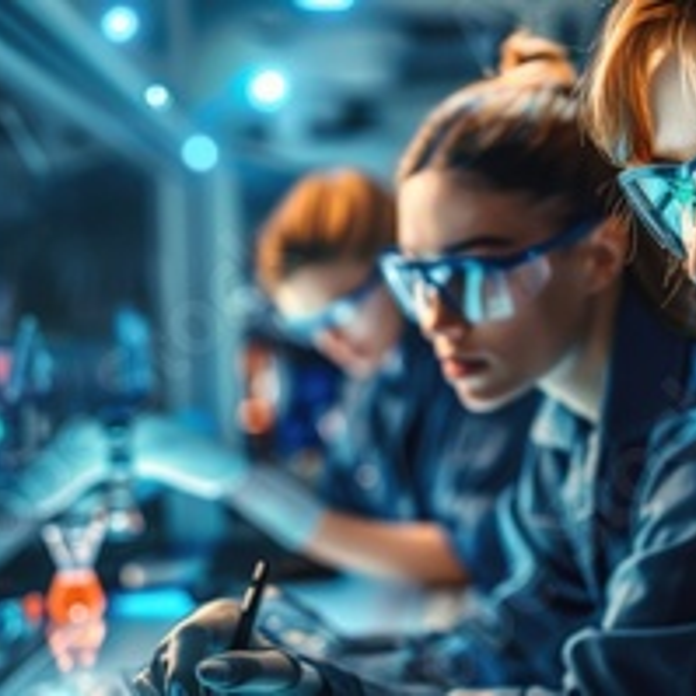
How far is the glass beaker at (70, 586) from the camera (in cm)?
214.1
